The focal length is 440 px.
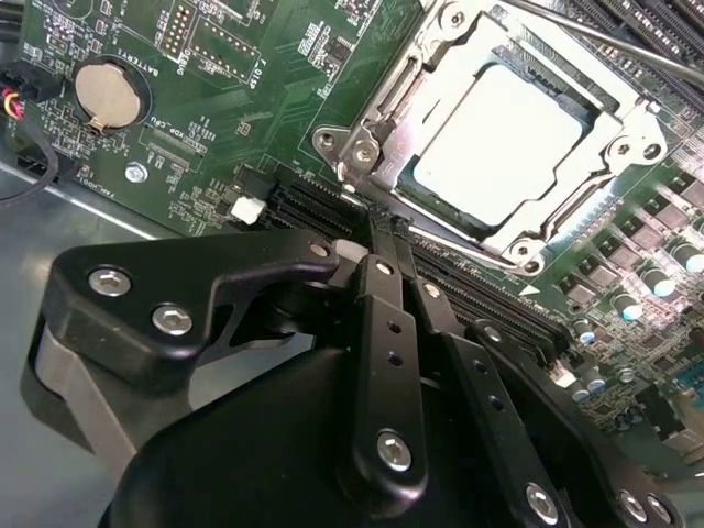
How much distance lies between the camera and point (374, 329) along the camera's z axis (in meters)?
0.09

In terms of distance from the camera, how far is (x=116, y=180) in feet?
0.52

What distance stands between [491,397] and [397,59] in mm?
99

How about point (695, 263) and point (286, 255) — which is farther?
point (695, 263)

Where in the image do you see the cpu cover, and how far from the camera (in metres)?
(600, 165), 0.146 metres

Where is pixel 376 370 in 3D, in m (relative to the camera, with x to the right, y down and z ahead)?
(0.005, 0.019, 0.077)

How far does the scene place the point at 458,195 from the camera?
14.8cm

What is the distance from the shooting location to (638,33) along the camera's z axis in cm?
12.4

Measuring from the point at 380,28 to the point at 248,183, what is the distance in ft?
0.20

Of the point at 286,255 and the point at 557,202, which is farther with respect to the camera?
the point at 557,202

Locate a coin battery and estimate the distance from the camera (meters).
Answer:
(108, 92), 0.135 meters

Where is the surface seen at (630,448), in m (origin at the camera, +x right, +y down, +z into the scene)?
(0.143, 0.095, 0.220)

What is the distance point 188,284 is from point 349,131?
0.281ft

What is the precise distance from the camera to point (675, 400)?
0.21 metres

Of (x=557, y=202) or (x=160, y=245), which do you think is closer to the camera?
(x=160, y=245)

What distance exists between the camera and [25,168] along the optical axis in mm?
146

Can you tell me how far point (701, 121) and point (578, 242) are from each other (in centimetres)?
5.3

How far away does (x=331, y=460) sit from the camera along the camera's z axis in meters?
0.07

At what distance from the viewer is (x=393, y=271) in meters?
0.12
